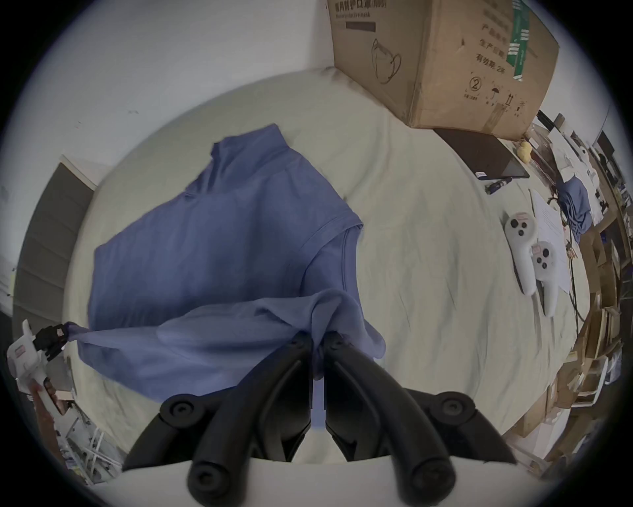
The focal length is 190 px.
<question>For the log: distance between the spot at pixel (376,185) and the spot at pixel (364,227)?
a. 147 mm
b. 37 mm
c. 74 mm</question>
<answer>c. 74 mm</answer>
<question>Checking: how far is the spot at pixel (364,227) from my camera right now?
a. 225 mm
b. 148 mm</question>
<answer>a. 225 mm</answer>
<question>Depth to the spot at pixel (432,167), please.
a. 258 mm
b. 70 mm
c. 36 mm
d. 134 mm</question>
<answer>a. 258 mm</answer>
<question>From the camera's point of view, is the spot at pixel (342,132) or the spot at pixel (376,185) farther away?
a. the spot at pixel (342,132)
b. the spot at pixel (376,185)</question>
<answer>a. the spot at pixel (342,132)</answer>
